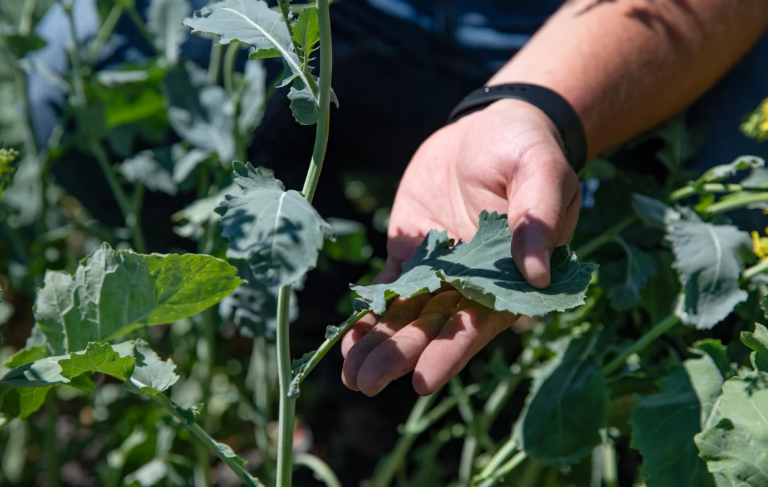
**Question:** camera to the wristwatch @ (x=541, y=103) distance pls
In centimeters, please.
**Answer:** Its depth is about 56.2 centimeters.

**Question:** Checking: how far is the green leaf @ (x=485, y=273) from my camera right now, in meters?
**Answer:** Maybe 0.458 meters.

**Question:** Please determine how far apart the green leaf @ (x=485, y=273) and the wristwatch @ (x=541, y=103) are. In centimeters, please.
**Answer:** Roughly 14.3 centimeters in a straight line.

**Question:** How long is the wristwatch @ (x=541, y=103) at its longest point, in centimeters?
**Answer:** Maybe 6.7 centimeters.

